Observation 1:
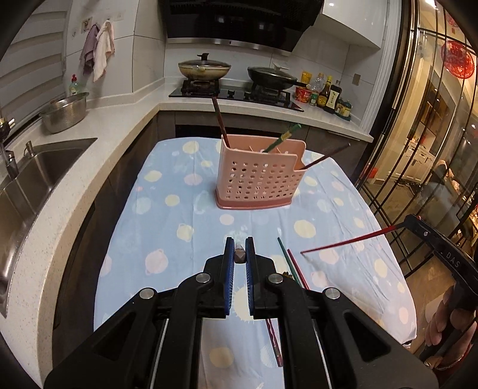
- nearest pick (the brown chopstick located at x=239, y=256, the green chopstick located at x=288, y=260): the brown chopstick
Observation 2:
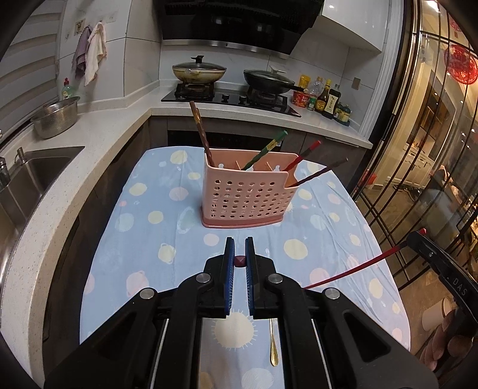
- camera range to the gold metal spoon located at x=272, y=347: 0.208 metres
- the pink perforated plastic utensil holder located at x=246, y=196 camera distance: 0.325 metres
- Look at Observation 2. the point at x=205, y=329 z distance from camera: 0.218 metres
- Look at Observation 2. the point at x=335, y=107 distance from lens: 1.074 metres
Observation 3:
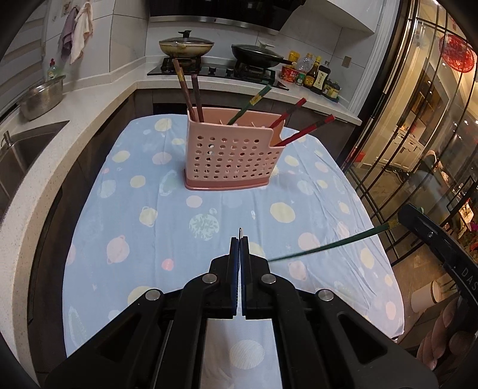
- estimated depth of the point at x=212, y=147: 0.290 metres
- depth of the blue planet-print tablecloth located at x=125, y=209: 0.282 metres
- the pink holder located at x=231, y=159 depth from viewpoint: 0.321 metres
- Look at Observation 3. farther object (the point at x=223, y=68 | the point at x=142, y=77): the point at x=223, y=68
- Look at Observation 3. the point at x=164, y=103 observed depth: 0.745 metres
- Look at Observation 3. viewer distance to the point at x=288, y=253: 0.304 metres
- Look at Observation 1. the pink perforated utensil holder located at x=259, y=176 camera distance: 0.349 metres
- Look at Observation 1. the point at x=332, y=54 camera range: 1.050 metres
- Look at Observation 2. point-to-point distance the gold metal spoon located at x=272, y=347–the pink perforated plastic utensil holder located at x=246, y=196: 0.263 metres
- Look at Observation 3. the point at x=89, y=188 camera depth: 0.400 metres
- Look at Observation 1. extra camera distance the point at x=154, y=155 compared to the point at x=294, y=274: 0.198 metres
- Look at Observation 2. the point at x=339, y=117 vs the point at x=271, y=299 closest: the point at x=271, y=299
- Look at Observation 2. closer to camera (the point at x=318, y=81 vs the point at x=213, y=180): the point at x=213, y=180
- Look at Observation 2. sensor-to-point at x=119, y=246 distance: 0.284 metres
